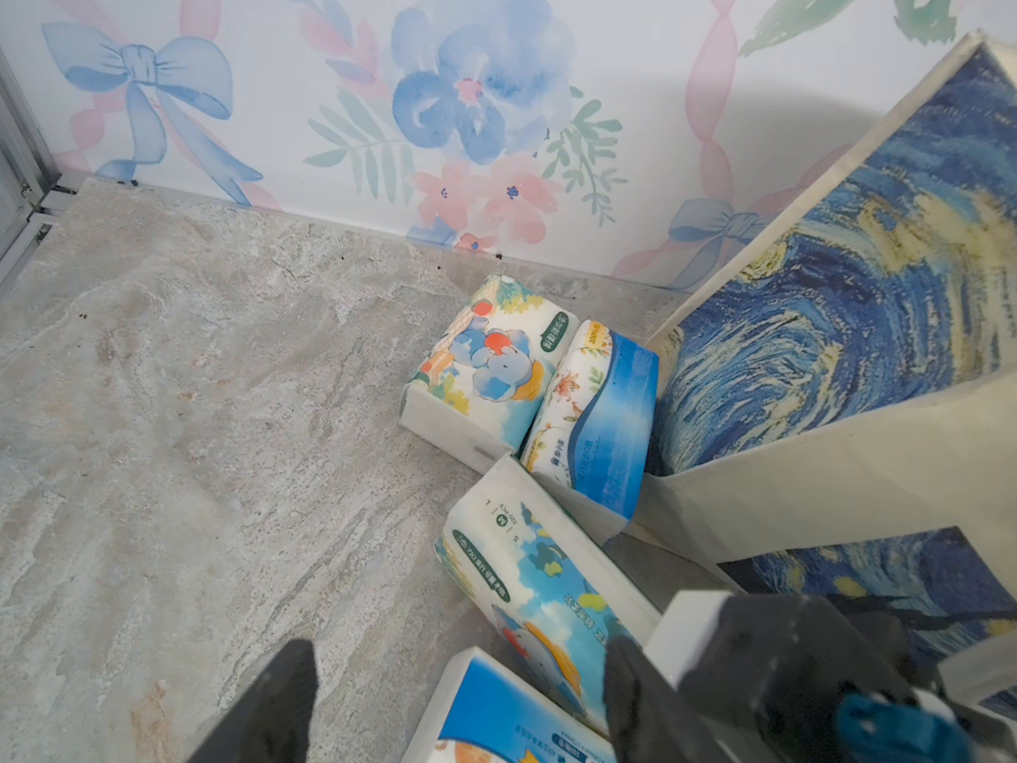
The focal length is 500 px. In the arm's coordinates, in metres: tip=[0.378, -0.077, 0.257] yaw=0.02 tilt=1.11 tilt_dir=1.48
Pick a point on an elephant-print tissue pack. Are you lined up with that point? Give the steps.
Elephant-print tissue pack: at (484, 362)
Going straight down, the gripper lands at: (374, 724)
Offset right in the picture ≈ 0.055 m
Offset up in the picture ≈ 0.206 m
Picture right, in the arm's axes = (cos(yaw), sin(yaw)) = (cos(0.02), sin(0.02)) = (1.000, 0.020)
Picture up, in the arm's axes = (-sin(yaw), cos(yaw)) = (-0.020, 1.000)
Move = offset right · picture right + offset up · picture up = 0.055 · (1.000, 0.020) + 0.206 · (-0.020, 1.000) = (0.051, 0.207) m
Goal = tip + move = (0.378, -0.077) + (0.051, 0.207) = (0.429, 0.130) m
Length of the move = √(0.051² + 0.207²) = 0.213 m
Lined up (within 0.02 m)? 0.213 ≥ 0.02, so no
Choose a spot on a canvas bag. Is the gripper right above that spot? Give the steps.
Canvas bag: at (875, 292)
Going straight down, the gripper lands at: (374, 724)
Offset right in the picture ≈ 0.209 m
Offset up in the picture ≈ 0.155 m
Picture right, in the arm's axes = (cos(yaw), sin(yaw)) = (cos(0.02), sin(0.02)) = (1.000, 0.020)
Picture up, in the arm's axes = (-sin(yaw), cos(yaw)) = (-0.020, 1.000)
Move = offset right · picture right + offset up · picture up = 0.209 · (1.000, 0.020) + 0.155 · (-0.020, 1.000) = (0.206, 0.159) m
Goal = tip + move = (0.378, -0.077) + (0.206, 0.159) = (0.584, 0.082) m
Length of the move = √(0.206² + 0.159²) = 0.260 m
Lined up (within 0.02 m)? 0.260 ≥ 0.02, so no
